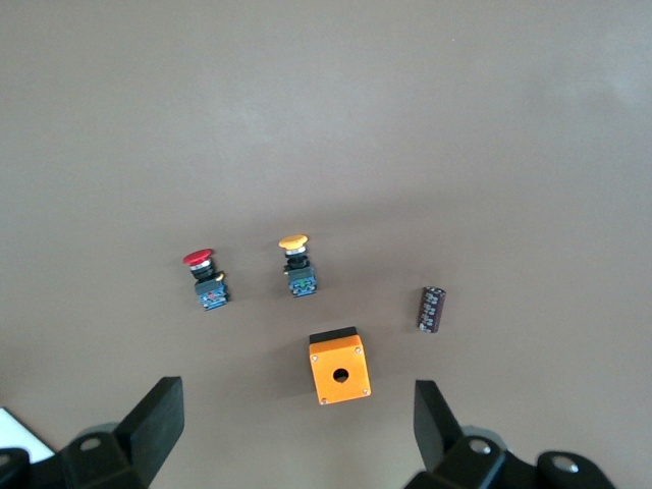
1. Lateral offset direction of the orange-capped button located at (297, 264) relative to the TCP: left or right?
Left.
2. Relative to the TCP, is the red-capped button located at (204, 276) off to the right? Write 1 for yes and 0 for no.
0
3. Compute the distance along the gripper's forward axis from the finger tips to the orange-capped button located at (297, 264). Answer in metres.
0.371 metres.
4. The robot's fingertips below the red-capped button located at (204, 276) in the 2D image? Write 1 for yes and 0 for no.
1.
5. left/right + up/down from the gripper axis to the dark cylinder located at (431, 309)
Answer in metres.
Right by 0.161 metres and down by 0.076 metres.
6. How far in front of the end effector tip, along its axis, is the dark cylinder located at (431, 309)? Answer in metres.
0.390 metres.
